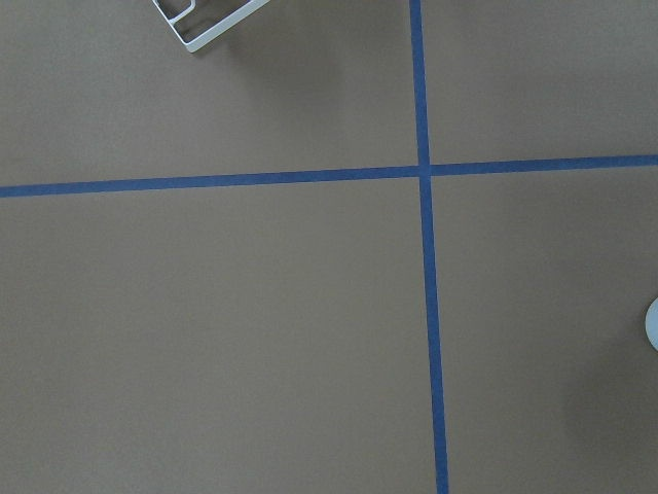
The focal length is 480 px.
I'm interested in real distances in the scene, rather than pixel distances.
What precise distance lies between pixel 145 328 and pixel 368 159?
0.806 feet

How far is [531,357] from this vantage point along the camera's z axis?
1.318 feet

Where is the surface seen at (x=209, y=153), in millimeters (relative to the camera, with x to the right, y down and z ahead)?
(-108, -86, 428)

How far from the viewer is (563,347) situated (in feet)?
1.32

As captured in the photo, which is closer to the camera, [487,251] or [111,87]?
[487,251]

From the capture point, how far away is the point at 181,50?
43.6cm

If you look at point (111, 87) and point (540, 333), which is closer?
point (540, 333)

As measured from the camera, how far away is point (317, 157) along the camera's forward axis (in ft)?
1.39

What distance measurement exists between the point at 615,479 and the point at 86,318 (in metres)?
0.47

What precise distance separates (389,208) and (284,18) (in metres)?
0.20

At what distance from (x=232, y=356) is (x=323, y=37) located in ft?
0.96

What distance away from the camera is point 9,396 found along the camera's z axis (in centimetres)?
42.0

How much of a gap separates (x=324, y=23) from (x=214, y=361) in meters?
0.32

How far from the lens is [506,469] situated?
0.40 m

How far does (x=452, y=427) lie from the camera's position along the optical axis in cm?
40.0

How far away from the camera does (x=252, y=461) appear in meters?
0.41

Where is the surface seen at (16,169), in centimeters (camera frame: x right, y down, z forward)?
(-28.5, -7.4, 43.5)

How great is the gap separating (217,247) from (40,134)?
19.6cm

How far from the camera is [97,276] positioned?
424 mm

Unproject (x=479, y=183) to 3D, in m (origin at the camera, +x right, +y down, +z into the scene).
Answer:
(0.130, -0.057, 0.414)
